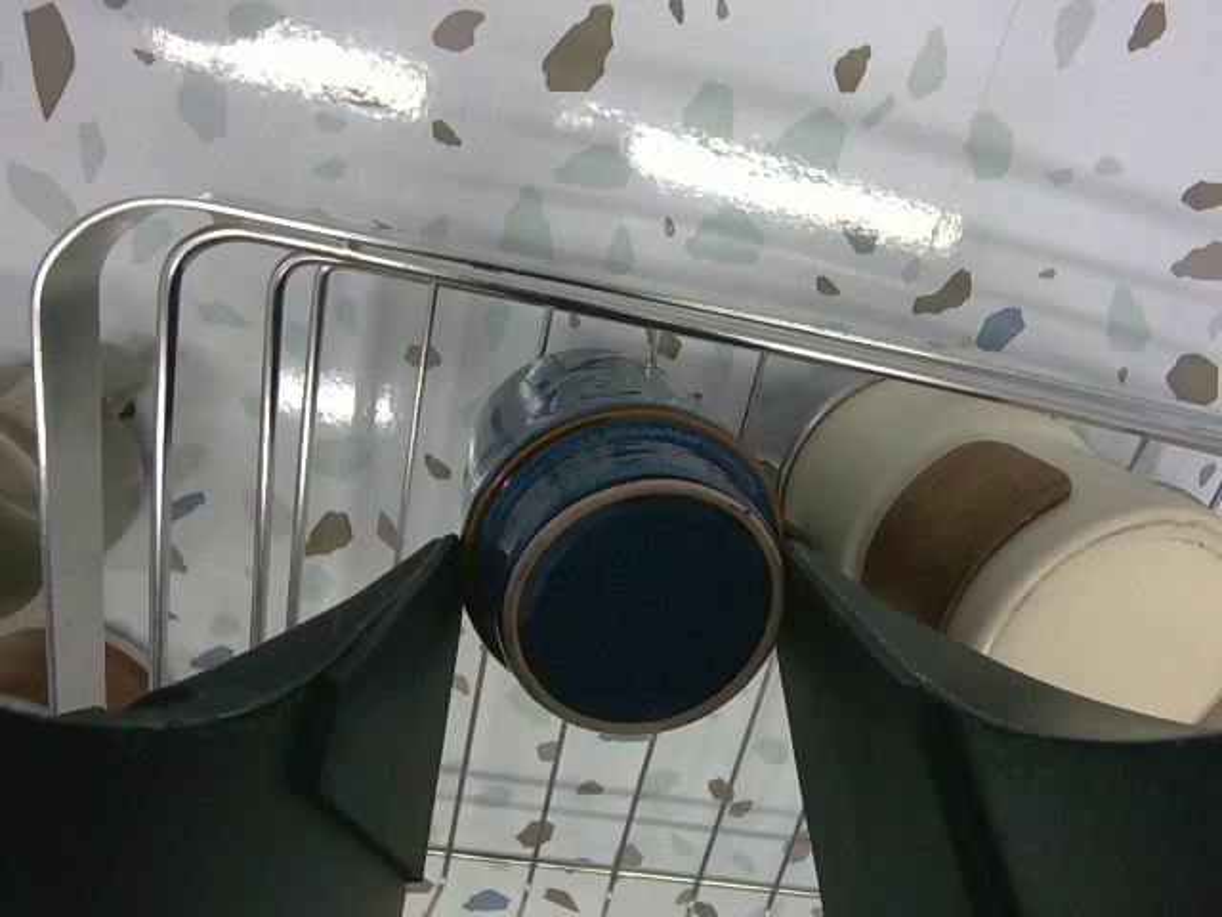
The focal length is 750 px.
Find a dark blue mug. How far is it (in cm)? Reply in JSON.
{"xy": [625, 583], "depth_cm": 12.9}
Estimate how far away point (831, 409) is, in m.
0.200
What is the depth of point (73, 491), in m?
0.121
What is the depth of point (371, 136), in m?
0.202
